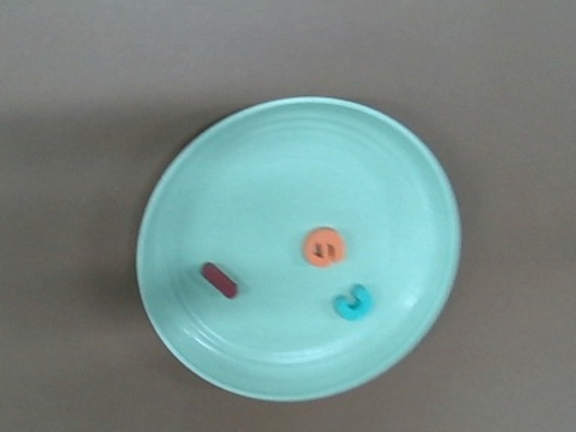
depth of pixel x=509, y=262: 415mm.
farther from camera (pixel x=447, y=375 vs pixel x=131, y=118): Pixel x=447, y=375.
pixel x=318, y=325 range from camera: 394mm.
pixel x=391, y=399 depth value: 432mm.
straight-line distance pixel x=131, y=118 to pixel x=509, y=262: 271mm.
